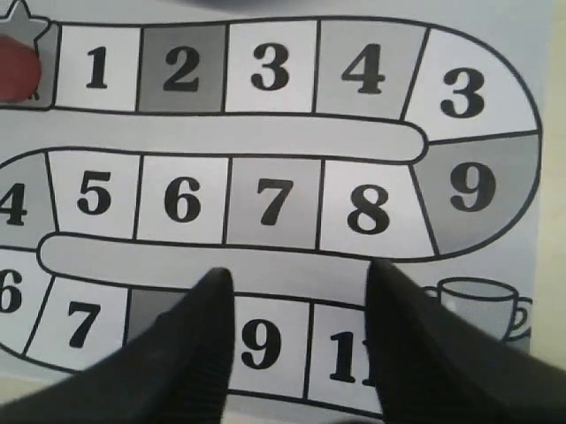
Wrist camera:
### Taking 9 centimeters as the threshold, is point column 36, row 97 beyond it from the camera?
yes

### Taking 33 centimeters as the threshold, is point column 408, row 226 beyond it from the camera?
no

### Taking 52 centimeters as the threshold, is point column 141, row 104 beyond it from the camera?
no

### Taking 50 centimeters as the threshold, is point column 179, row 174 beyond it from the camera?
no

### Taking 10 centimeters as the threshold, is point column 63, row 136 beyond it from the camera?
yes

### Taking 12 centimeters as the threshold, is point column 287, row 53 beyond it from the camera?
yes

